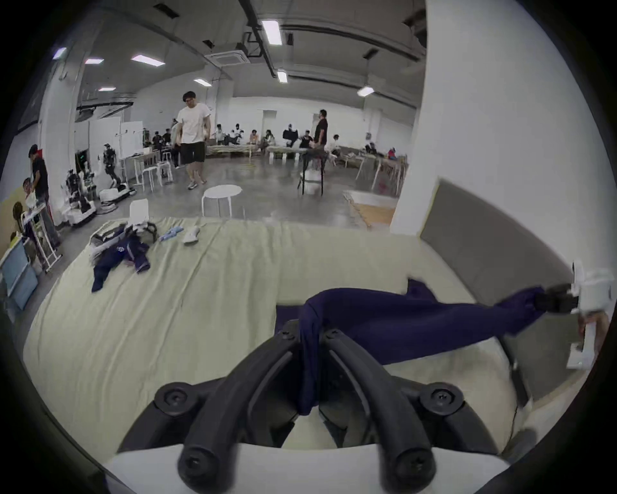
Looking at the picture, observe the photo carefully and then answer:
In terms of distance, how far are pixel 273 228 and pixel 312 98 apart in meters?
6.65

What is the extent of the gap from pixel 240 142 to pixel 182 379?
23.839 ft

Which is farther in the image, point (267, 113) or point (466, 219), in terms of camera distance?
point (267, 113)

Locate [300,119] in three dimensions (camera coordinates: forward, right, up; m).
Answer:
(5.437, -0.270, 4.539)

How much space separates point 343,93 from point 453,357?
742.0cm

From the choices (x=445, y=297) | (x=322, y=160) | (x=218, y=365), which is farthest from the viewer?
(x=322, y=160)

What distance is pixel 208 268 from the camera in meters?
0.55

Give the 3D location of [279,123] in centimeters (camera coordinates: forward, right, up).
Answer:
(548.8, -104.9, 443.6)

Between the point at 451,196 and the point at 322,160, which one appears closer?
the point at 451,196

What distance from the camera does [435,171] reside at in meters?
0.90

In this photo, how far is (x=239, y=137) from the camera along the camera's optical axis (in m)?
5.66

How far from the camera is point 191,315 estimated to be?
1.279 ft

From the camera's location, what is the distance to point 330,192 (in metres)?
3.32

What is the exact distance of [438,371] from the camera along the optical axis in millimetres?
318

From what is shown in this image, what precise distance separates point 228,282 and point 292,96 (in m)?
7.04

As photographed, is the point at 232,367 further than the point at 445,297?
No

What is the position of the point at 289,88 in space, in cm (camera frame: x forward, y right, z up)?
(480.0, -68.6, 559.8)

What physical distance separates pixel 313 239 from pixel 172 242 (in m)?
0.62

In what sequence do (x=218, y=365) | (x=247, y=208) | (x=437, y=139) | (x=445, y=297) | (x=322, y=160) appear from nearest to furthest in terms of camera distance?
1. (x=218, y=365)
2. (x=445, y=297)
3. (x=437, y=139)
4. (x=247, y=208)
5. (x=322, y=160)

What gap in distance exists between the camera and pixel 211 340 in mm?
350

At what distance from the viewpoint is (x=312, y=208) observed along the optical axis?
2534 mm

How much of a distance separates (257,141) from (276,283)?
683.4 centimetres

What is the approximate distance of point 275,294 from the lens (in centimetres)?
50.3
